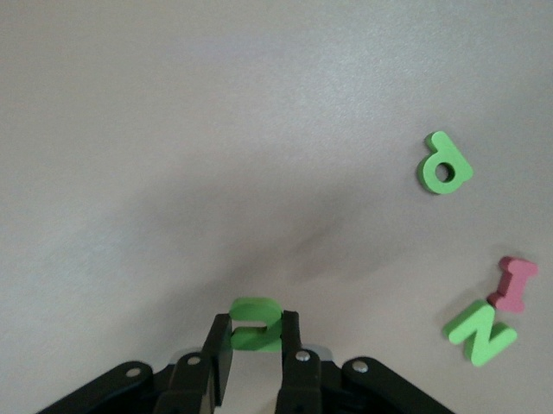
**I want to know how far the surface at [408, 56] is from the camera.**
17.9cm

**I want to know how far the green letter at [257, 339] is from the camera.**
15.1cm

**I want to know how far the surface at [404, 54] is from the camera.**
17.9cm

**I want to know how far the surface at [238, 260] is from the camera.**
20.2cm

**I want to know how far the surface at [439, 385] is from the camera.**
21.1cm

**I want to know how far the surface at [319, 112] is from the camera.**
18.6cm

